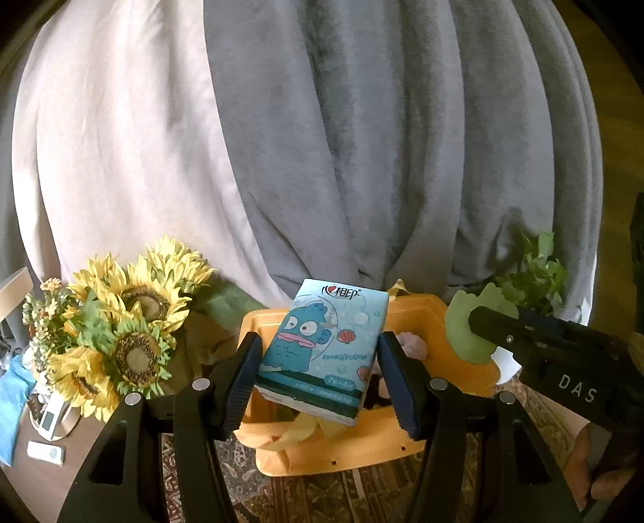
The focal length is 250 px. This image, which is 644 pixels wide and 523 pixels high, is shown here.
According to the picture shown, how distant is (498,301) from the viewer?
14.2cm

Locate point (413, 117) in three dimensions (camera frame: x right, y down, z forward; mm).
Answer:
(128, -212, 271)

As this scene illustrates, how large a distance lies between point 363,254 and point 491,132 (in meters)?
0.30

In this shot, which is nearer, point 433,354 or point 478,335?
point 478,335

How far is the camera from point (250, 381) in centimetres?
9.4

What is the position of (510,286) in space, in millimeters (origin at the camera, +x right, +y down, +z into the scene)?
(267, 18, 268)

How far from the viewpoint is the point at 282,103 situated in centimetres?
23.4

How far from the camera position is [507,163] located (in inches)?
10.88

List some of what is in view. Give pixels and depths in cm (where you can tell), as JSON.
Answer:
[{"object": "patterned rug", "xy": [322, 499]}, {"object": "wooden bench", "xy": [36, 483]}, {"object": "blue cartoon tissue pack", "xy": [317, 346], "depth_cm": 11.1}]

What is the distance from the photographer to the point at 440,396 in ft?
0.22

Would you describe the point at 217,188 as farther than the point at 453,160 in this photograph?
Yes

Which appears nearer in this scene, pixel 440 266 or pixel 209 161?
pixel 209 161

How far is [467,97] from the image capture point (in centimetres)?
27.3

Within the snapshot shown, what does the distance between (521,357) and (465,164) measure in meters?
0.37

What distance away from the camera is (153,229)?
0.998ft

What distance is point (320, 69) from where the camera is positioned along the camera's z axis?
0.23 m

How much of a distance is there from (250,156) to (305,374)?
0.29 meters

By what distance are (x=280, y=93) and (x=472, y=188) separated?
33.5 cm
